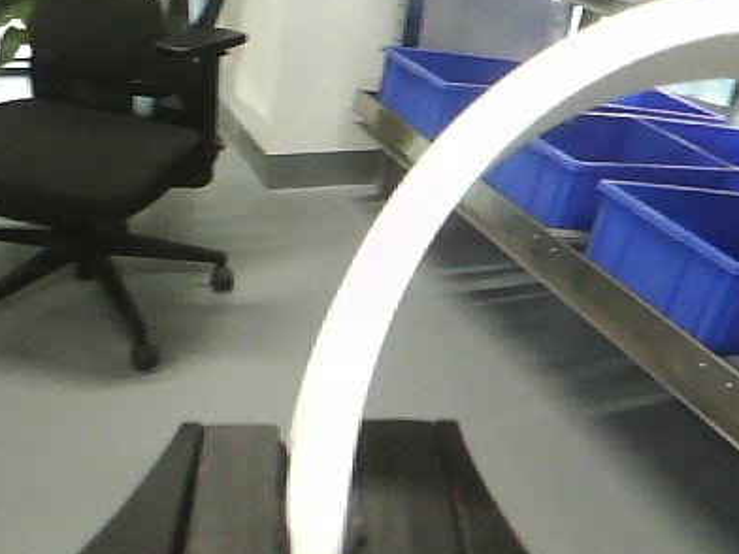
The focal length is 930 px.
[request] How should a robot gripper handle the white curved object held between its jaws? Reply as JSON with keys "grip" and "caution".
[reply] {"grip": "firm but not crushing", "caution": "move slowly so the curved part doesn't hit nearby things"}
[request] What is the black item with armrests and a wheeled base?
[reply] An office chair
[request] Find the distance between the PVC pipe at x=511, y=93 and the camera. [m]
[reply] 0.11
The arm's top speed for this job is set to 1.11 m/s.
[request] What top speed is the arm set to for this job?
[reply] 1.11 m/s
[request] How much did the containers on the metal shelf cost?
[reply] The photo doesn't show what they cost, so I can't tell.
